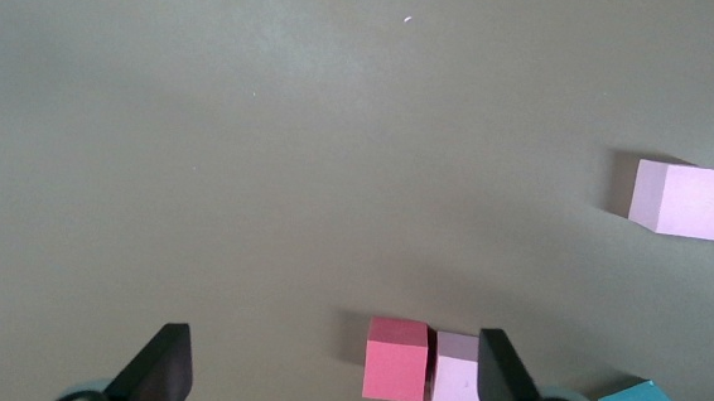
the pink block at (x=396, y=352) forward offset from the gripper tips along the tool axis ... 0.30 m
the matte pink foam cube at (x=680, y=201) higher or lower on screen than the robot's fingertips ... higher
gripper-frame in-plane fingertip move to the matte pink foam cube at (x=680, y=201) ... right 0.29 m and up 0.01 m
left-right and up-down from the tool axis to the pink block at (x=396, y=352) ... right 0.04 m and down 0.14 m
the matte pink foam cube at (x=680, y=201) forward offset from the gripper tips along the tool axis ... 0.27 m
